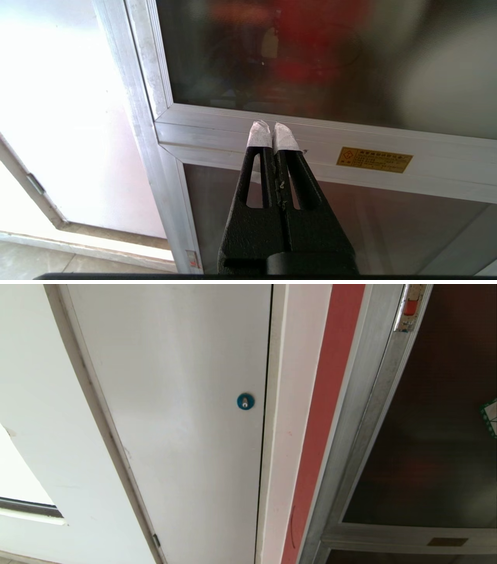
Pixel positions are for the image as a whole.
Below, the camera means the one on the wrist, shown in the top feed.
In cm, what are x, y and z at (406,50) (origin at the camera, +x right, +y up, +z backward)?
(16.2, 9.4, -26.3)

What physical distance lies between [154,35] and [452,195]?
1.491ft

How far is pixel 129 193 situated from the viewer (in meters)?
0.86

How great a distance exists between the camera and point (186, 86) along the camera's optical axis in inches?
12.37

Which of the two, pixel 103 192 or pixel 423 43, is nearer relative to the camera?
pixel 423 43

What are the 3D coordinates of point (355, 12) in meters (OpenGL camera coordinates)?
(0.101, 0.125, -0.248)

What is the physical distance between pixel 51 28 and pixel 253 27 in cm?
50.7

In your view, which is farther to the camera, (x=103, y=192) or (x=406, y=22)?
(x=103, y=192)

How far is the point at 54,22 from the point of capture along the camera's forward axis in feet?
1.68

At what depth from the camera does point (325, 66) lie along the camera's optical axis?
0.28 meters

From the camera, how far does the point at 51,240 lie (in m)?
1.12

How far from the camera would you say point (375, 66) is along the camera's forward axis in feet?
0.91

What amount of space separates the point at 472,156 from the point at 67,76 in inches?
31.17

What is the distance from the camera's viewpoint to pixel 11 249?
115.2 cm

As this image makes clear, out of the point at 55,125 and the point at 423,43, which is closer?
the point at 423,43

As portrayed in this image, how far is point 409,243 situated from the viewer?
0.45m

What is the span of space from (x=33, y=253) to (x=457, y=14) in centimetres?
163.5
